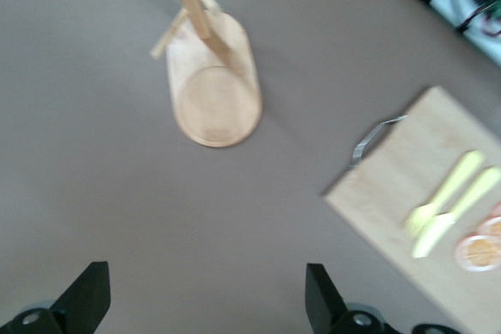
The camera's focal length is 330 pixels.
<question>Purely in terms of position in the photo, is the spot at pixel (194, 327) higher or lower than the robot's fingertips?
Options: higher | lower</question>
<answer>lower</answer>
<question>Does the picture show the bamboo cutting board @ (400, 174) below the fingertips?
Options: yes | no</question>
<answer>no</answer>
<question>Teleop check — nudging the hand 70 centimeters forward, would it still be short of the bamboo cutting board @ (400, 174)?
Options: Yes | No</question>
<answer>No</answer>
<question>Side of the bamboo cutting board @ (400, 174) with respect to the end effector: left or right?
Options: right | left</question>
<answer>right</answer>
